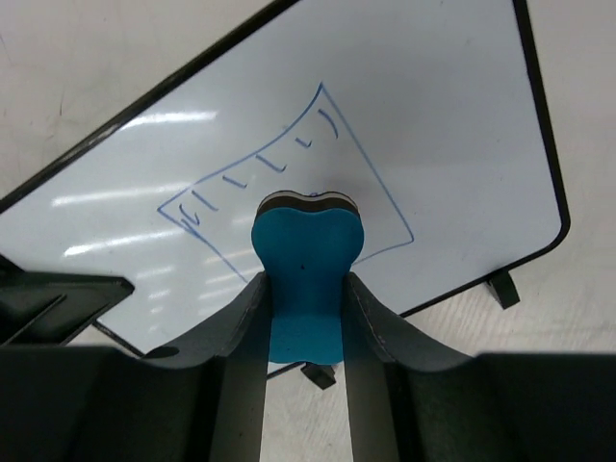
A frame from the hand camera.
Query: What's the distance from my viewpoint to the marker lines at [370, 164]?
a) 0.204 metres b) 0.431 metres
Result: a
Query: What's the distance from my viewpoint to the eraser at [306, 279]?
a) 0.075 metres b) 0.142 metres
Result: b
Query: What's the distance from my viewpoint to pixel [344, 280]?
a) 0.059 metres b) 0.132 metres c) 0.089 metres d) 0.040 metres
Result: b
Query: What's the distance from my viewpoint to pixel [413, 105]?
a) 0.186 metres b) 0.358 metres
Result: a
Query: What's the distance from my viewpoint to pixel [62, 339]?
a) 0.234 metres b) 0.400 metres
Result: a
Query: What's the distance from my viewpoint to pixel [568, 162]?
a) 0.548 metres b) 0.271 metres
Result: b
